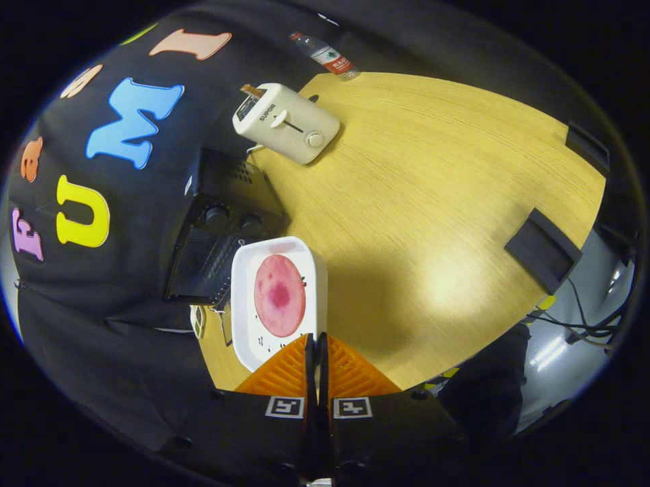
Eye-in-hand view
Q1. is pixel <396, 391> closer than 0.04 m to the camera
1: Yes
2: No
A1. 2: No

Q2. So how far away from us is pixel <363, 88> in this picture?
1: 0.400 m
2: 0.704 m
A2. 1: 0.400 m

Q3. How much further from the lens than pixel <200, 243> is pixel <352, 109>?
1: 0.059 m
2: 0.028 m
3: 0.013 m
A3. 1: 0.059 m

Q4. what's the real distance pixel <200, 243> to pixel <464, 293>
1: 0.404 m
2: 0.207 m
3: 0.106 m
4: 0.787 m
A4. 1: 0.404 m

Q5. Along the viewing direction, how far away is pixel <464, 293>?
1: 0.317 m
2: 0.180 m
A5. 2: 0.180 m

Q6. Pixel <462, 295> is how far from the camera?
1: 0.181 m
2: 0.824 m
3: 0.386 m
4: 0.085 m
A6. 1: 0.181 m

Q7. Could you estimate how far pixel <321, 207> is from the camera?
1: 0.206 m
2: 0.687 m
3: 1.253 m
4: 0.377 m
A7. 4: 0.377 m

